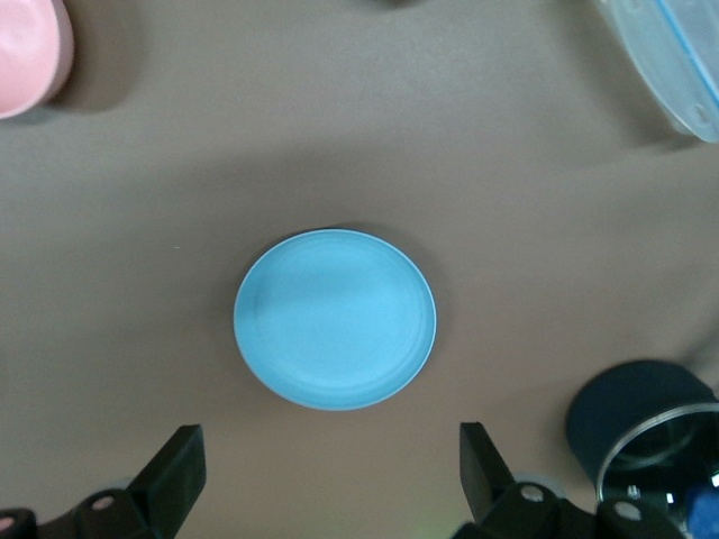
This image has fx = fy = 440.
the on-screen vertical direction for getting the blue plate near (x=335, y=314) to the pink plate near (x=36, y=30) is up
Horizontally in the image, the pink plate near (x=36, y=30) is, relative to the blue plate near (x=335, y=314), to the left.
